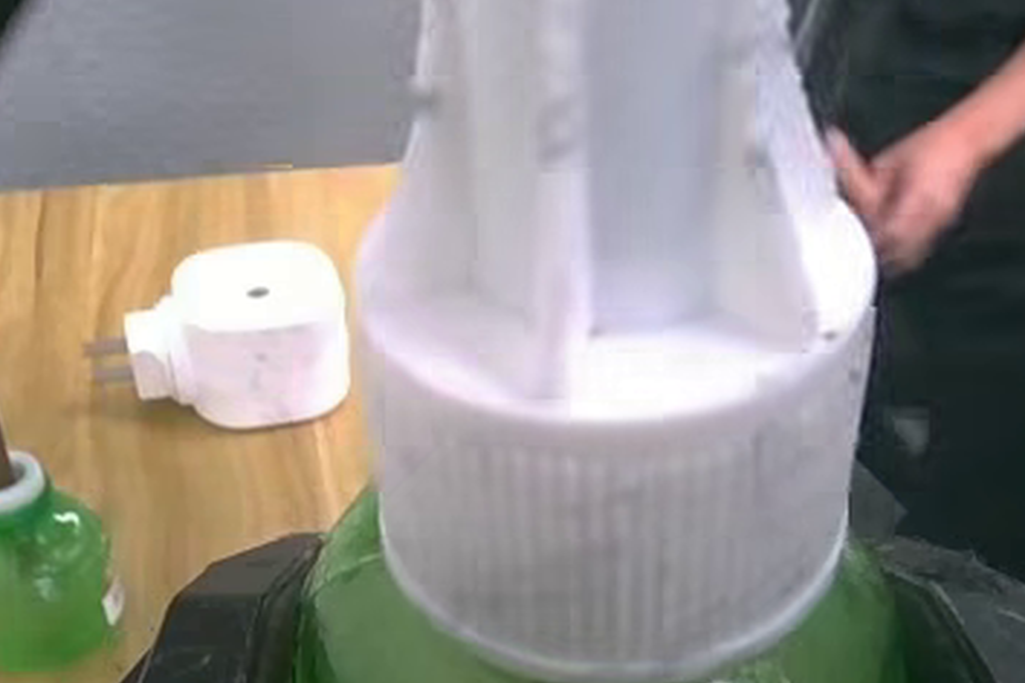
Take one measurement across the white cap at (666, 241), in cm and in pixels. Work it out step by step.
Actual size ≈ 2.6 cm
Opposite edges: (366, 241), (867, 241)
Size in pixels = 867 - 366 = 501 px
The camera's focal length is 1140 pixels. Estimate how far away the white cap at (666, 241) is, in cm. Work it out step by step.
Distance from the camera = focal length * actual size / size in pixels = 1140 * 2.6 / 501 = 5.9 cm
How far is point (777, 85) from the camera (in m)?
0.054
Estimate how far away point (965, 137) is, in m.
0.884
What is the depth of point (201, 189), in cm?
49.7
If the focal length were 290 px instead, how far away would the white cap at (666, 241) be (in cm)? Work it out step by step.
Distance from the camera = focal length * actual size / size in pixels = 290 * 2.6 / 501 = 1.5 cm
